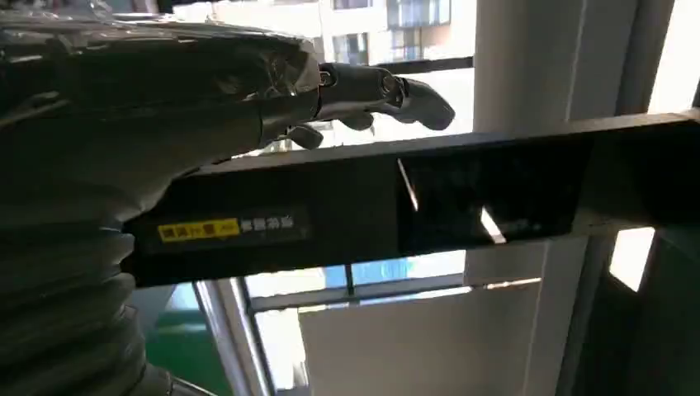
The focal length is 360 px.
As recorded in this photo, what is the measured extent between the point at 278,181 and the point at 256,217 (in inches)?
2.19

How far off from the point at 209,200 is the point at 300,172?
11.2cm

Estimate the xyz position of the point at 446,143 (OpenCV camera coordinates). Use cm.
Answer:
(10.5, -6.4, 40.6)

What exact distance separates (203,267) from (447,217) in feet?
1.031

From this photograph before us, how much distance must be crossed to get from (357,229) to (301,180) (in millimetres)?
93

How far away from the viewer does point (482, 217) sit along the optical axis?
17.34 inches

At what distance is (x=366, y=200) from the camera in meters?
0.417

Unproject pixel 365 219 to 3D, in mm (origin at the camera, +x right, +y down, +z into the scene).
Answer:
(12, 24, 428)

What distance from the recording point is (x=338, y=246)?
443 mm

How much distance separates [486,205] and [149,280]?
43.6 centimetres

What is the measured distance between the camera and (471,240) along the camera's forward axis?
1.490 feet

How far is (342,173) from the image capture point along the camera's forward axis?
40.0 centimetres

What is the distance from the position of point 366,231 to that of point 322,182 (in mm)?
84

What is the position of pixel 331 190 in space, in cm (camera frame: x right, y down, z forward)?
(-2.8, -1.0, 40.8)

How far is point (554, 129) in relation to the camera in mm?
426

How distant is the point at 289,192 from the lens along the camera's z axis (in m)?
0.408

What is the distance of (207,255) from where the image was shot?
44.1cm

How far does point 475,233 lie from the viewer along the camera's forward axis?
45.0 centimetres
